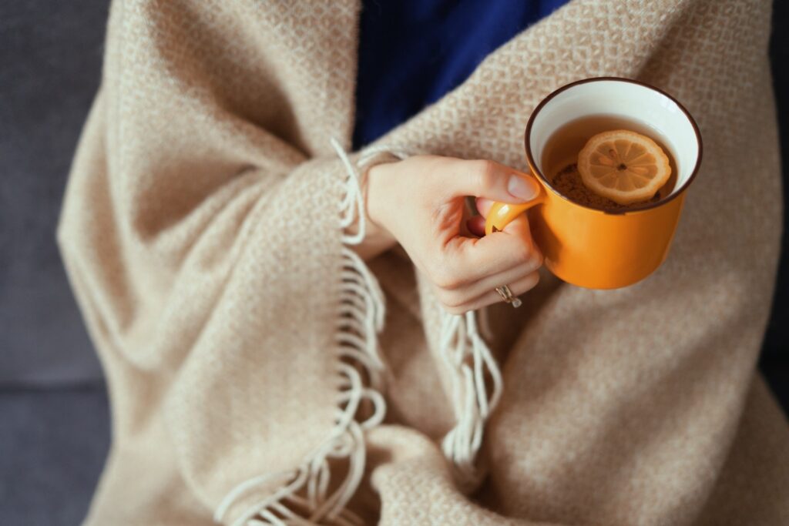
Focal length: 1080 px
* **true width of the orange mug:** 3.0 in
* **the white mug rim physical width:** 3.3 in
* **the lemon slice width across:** 1.8 in
